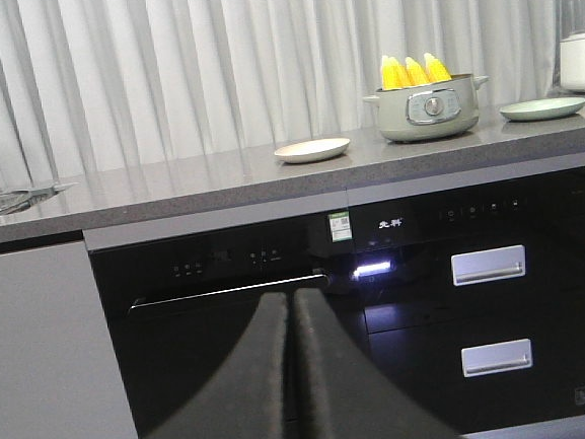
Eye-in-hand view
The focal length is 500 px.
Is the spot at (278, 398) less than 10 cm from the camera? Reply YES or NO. YES
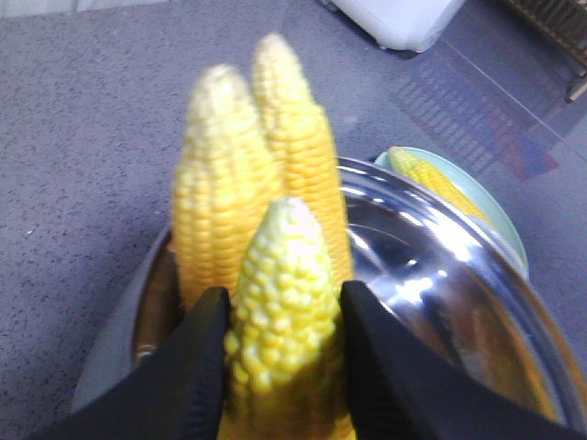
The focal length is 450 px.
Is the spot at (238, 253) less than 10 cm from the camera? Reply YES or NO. NO
